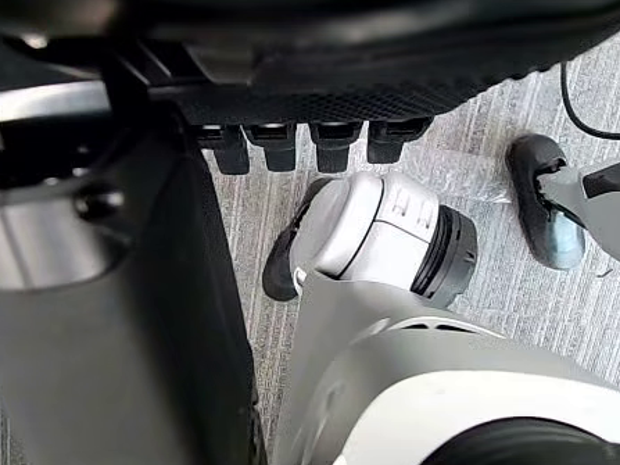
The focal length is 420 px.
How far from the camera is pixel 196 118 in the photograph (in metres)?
0.08

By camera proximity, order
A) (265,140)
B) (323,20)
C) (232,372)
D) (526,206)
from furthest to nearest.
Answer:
(526,206) > (265,140) > (232,372) > (323,20)

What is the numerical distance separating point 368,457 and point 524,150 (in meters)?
0.59

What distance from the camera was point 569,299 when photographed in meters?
0.67

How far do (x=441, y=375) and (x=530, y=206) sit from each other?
0.56m

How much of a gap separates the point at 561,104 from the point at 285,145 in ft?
2.10

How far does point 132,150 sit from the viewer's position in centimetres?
5.3

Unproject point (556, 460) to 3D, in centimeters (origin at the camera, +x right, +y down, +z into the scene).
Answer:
(4.7, 4.4, 8.2)

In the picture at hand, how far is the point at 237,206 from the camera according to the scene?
0.64m

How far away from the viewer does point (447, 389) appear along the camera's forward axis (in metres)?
0.10

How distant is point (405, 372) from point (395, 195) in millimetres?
191

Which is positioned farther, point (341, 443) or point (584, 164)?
point (584, 164)

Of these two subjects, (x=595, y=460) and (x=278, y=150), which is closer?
(x=595, y=460)

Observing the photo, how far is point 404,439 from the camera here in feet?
0.30

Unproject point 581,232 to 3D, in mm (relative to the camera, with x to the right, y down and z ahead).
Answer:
(378, 1, 605)

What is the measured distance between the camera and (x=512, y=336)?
2.235ft

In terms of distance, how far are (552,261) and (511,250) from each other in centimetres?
5.6

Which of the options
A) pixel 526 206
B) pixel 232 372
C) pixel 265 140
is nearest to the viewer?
pixel 232 372

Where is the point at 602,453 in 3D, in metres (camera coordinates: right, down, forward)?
(0.058, 0.044, 0.085)

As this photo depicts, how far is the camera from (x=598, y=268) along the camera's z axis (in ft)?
2.16

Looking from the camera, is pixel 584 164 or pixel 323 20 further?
pixel 584 164

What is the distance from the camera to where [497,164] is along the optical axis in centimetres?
63.3

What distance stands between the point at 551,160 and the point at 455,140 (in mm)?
125
